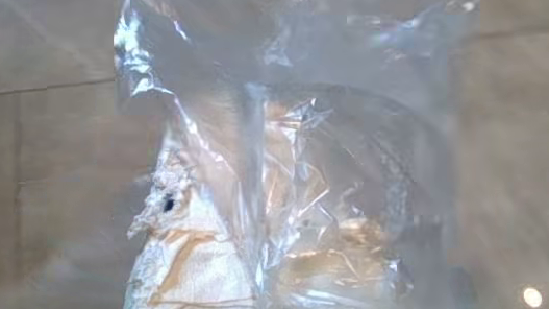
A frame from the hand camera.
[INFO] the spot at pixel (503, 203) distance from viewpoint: 77 centimeters.
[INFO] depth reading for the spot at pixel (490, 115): 81 centimeters.
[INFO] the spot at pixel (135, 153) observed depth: 76 centimeters.
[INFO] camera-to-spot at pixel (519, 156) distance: 79 centimeters.
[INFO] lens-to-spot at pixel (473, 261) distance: 74 centimeters.
